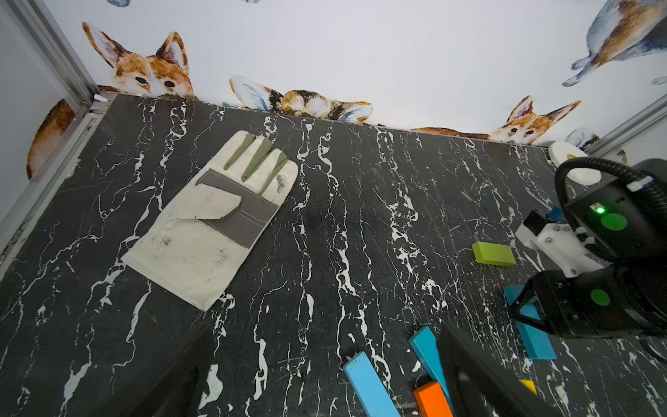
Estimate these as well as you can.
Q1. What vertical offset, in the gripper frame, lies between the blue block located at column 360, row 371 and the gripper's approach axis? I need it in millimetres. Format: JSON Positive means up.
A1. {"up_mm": -186}

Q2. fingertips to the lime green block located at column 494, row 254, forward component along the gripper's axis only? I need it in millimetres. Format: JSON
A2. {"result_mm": 238}

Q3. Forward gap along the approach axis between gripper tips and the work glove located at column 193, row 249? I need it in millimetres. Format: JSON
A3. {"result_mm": 181}

